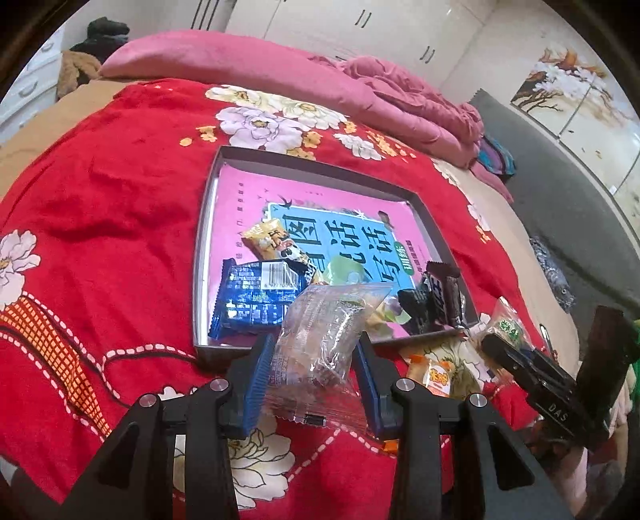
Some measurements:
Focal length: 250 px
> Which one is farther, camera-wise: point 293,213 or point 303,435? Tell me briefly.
Between point 303,435 and point 293,213, the one that lies farther from the camera is point 293,213.
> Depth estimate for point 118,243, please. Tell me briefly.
The distance from the camera to point 118,243 is 171 millimeters.
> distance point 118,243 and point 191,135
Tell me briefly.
Between point 118,243 and point 191,135, the distance is 194 millimeters.
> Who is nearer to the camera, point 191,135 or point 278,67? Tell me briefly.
Between point 191,135 and point 278,67, the one closer to the camera is point 191,135.
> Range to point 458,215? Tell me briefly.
The camera sees point 458,215 at a depth of 445 millimeters.
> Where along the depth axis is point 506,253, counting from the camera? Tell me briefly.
Point 506,253 is at a depth of 452 millimeters.
